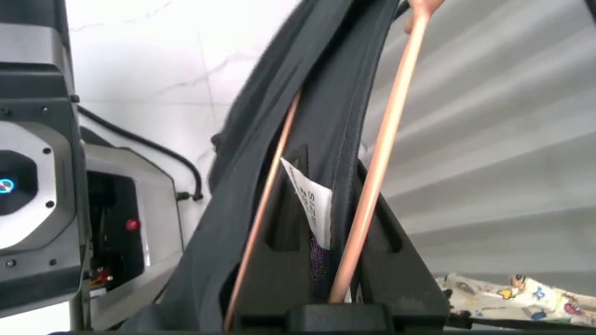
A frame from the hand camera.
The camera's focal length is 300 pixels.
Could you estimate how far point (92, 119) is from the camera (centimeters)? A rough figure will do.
102
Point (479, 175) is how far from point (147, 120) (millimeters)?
1256
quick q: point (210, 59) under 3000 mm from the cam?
Yes
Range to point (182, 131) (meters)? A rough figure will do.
1.17
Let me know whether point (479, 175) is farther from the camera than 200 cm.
No
